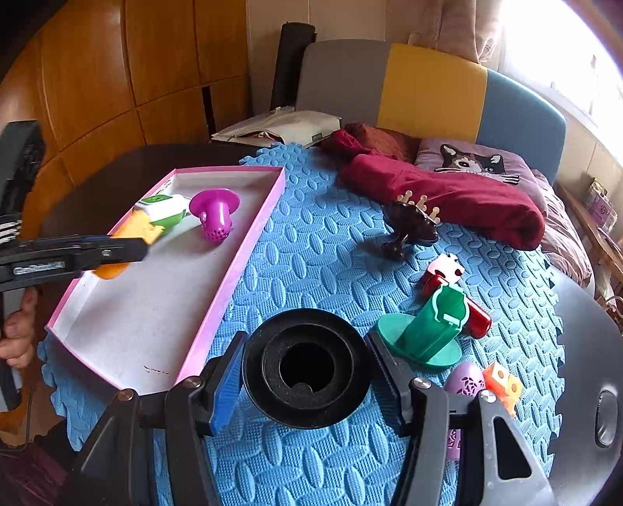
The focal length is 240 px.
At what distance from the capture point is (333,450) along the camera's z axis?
124 mm

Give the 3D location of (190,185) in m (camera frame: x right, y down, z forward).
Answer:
(-0.181, -0.136, 0.328)

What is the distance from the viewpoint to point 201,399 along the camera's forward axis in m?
0.066

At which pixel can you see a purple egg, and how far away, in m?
(467, 383), 0.122 m

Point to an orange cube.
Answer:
[502,383]

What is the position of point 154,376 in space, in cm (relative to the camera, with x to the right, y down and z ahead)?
(-11.8, 8.2, 14.7)

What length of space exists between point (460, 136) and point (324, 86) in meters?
0.570

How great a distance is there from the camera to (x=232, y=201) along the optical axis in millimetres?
240

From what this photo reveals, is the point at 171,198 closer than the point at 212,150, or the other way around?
the point at 171,198

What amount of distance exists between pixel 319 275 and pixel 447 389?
146 mm

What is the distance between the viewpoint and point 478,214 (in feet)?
0.788

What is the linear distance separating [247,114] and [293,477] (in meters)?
1.620

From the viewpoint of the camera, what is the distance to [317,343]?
0.106 meters

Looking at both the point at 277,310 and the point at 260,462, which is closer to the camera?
the point at 260,462

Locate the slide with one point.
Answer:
(138, 230)

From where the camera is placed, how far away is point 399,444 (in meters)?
0.123

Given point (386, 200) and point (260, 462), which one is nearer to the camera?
point (260, 462)

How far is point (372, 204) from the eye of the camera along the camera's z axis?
0.969 ft

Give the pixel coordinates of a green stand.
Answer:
(432,331)

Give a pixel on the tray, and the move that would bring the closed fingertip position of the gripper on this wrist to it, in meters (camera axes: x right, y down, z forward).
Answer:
(249, 249), offset (-0.054, -0.057, 0.089)

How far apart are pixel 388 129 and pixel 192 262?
2.808 ft

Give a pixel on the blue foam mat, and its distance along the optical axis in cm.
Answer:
[311, 272], 22.1 cm

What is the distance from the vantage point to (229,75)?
0.957 metres
